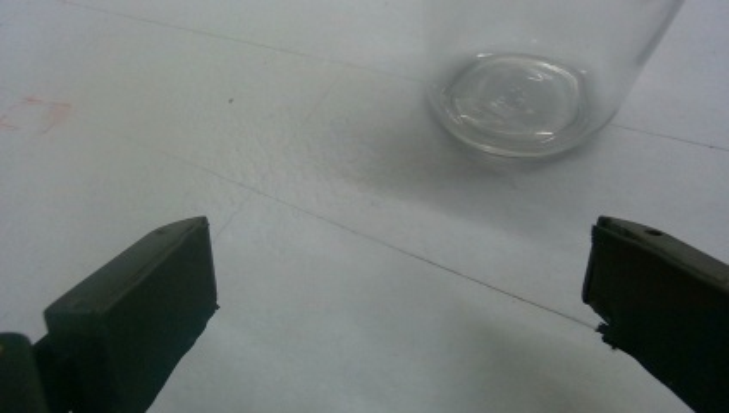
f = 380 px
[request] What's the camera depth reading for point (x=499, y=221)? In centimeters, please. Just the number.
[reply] 15.0
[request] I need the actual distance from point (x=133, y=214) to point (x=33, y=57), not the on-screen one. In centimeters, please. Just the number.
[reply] 18.8
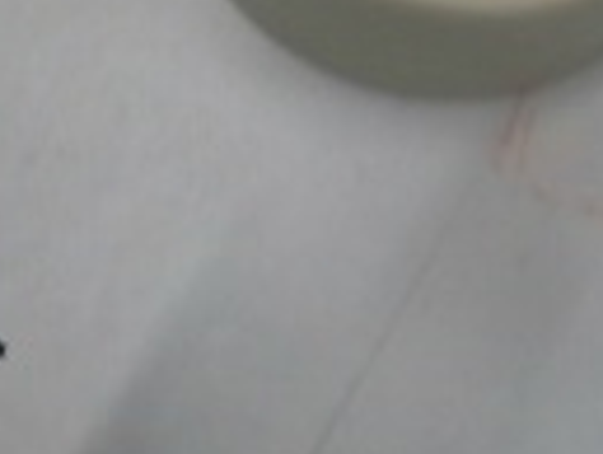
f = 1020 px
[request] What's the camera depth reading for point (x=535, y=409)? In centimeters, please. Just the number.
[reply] 14.2
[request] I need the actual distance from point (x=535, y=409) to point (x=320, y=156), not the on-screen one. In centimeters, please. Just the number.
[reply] 4.9
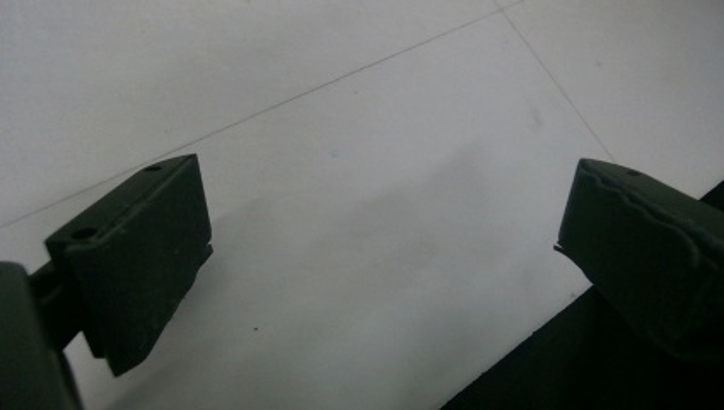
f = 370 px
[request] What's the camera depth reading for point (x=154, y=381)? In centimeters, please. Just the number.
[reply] 10.2
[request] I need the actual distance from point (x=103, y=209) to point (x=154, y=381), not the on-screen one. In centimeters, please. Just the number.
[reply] 6.2
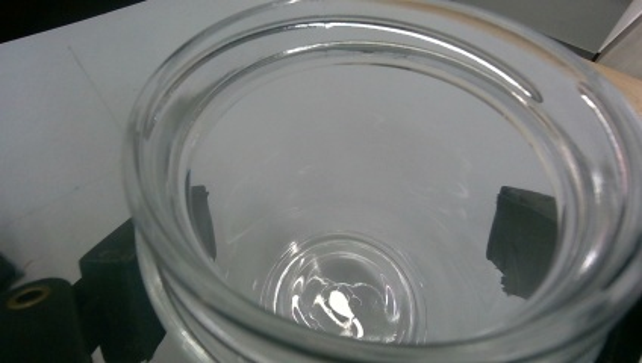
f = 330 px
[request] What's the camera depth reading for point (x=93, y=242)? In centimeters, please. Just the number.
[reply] 19.2
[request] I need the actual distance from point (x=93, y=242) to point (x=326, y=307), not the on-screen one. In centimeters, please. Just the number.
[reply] 14.1
